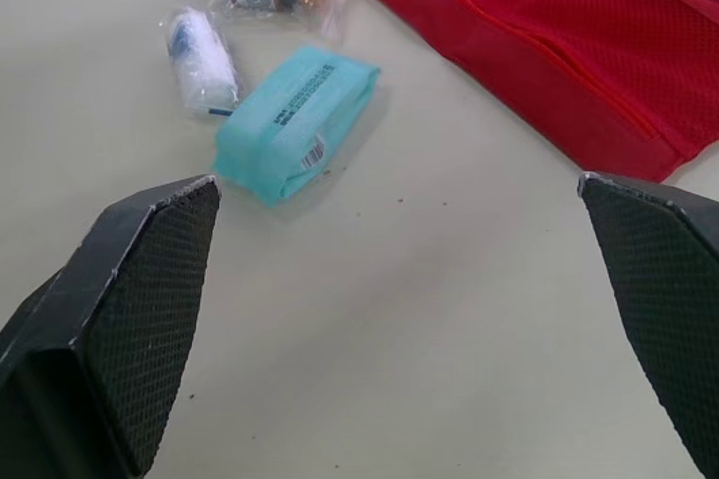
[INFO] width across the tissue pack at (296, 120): 5 cm
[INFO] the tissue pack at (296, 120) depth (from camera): 25 cm
